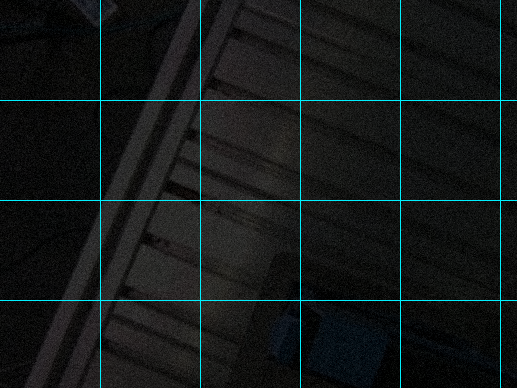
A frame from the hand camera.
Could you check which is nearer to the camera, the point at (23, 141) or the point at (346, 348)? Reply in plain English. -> From the camera's viewpoint, the closer of the point at (23, 141) and the point at (346, 348) is the point at (346, 348).
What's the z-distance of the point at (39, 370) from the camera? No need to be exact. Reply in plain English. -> The range from the camera to the point at (39, 370) is 34 cm.
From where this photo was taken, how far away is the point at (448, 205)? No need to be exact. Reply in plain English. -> The camera sees the point at (448, 205) at a depth of 33 cm.
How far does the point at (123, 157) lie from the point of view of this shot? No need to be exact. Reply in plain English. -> The distance from the camera to the point at (123, 157) is 36 cm.
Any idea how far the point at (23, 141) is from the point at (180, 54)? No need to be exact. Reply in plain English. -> The distance of the point at (23, 141) from the point at (180, 54) is about 103 cm.
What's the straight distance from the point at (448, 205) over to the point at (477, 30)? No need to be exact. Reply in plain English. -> Going straight from the point at (448, 205) to the point at (477, 30) covers 13 cm.
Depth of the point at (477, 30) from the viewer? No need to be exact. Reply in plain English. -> Relative to the camera, the point at (477, 30) sits at a depth of 34 cm.
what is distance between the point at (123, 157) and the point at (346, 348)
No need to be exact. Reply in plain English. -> The distance of the point at (123, 157) from the point at (346, 348) is about 24 cm.
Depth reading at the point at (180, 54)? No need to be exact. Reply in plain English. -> From the viewpoint of this photo, the point at (180, 54) is 36 cm away.
